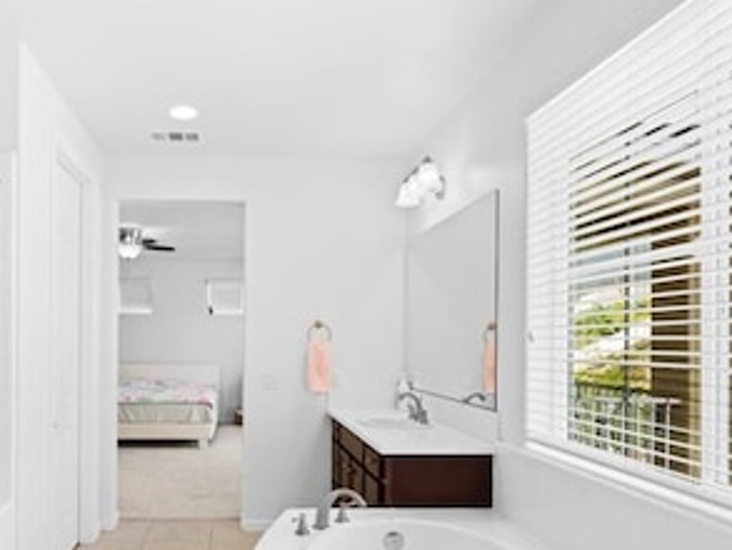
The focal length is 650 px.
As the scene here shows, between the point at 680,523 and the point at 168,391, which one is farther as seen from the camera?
the point at 168,391

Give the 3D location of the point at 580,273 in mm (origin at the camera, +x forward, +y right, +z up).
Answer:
(2292, 660, -14)

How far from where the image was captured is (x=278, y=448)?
3.99 metres

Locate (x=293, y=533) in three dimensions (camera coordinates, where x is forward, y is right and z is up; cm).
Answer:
(217, -26, -90)

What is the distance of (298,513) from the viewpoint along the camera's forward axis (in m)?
2.35

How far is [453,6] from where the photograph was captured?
8.05ft

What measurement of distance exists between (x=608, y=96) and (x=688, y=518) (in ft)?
4.00

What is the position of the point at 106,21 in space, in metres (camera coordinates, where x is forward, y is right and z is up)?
(2.35, -0.96, 0.92)

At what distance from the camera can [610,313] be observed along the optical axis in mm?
2132

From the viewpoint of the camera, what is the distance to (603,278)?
2.18 metres

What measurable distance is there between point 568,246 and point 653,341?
20.6 inches

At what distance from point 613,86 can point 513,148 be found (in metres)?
0.65

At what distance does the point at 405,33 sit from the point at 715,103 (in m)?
1.22

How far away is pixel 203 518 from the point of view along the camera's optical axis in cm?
403

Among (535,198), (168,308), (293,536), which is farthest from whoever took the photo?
(168,308)

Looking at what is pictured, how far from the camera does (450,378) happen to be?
3401 mm

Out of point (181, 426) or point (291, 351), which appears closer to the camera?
point (291, 351)

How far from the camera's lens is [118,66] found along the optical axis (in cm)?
273

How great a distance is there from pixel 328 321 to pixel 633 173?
2.38 metres

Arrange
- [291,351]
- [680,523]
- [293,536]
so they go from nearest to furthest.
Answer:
[680,523] < [293,536] < [291,351]

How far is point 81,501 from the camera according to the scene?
340 centimetres

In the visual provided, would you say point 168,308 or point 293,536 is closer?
point 293,536

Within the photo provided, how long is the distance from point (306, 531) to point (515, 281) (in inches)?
49.6
